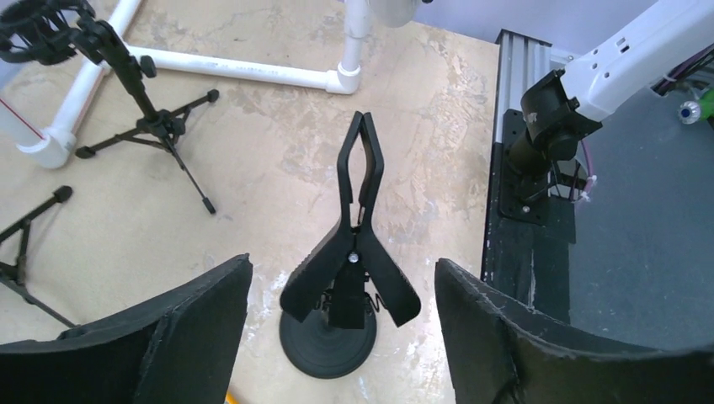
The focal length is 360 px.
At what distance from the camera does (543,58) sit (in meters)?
0.667

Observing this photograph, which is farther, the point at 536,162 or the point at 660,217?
the point at 660,217

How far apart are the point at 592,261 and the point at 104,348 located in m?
0.555

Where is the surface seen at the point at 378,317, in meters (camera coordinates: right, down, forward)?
(0.019, 0.132, 0.426)

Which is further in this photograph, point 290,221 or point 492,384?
point 290,221

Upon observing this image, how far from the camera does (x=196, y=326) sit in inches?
3.79

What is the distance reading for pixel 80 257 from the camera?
41.4cm

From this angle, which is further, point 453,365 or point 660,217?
point 660,217

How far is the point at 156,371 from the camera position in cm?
7.7

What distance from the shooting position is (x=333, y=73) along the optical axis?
1.792 feet

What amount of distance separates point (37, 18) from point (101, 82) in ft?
0.709

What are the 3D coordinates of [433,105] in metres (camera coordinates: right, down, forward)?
(0.115, -0.162, 0.589)

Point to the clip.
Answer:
(358,210)

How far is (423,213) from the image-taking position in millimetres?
497

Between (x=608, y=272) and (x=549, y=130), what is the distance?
0.705ft

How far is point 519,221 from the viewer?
50.1 cm

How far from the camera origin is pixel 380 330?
42.0cm

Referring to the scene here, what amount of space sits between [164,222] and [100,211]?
3.10 inches
